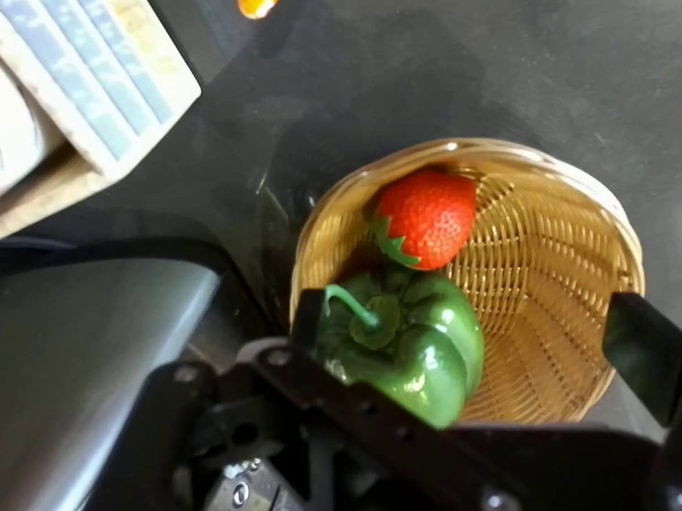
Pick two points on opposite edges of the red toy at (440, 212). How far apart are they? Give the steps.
Real span ~ 4.3 cm
Opposite edges: (392, 236), (475, 195)
Apparent span = sqrt((475 - 392)**2 + (236 - 195)**2) = 93 px
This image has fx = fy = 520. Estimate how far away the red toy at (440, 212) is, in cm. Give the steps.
Distance from the camera = focal length * real span / apparent span = 520 * 4.3 / 93 = 24.0 cm
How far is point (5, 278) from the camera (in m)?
0.287
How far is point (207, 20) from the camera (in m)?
0.228
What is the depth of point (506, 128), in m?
0.242
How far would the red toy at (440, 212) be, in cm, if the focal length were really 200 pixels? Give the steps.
Distance from the camera = focal length * real span / apparent span = 200 * 4.3 / 93 = 9.2 cm
